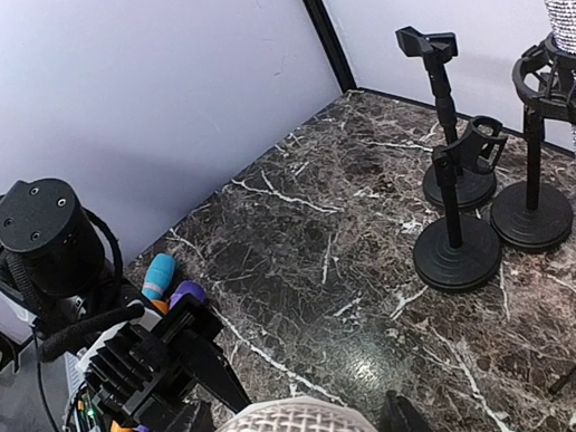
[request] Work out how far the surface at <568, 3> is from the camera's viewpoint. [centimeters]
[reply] roughly 12.1 centimeters
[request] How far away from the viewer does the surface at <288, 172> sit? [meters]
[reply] roughly 0.715 meters
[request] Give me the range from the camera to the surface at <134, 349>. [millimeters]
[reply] roughly 145 millimeters
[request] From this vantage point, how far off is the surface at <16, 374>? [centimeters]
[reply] roughly 64.0 centimeters
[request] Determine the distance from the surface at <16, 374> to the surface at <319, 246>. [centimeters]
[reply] roughly 71.3 centimeters
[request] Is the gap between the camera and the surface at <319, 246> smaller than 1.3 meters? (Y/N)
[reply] Y
